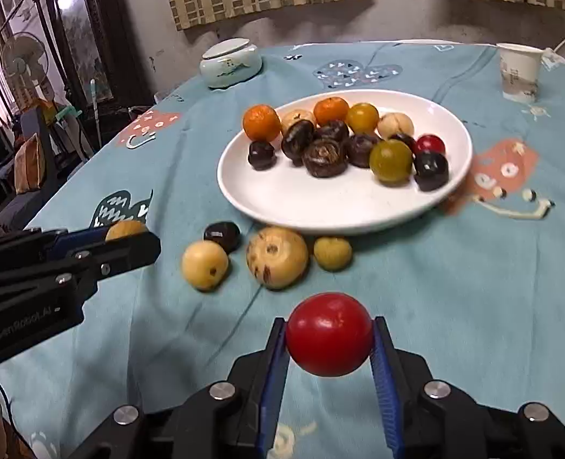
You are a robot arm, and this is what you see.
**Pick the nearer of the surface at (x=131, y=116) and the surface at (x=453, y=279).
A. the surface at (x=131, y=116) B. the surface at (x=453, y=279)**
B.

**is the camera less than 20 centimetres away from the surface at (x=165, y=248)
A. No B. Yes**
A.

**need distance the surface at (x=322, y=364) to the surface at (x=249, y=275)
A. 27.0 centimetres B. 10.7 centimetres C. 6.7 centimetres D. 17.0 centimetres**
D.

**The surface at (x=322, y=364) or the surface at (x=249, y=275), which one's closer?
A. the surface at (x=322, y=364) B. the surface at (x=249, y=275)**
A.

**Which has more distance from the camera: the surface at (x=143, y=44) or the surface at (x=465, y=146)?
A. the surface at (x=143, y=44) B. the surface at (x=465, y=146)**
A.

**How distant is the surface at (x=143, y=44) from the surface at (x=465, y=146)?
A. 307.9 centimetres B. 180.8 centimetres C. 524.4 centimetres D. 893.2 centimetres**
B.

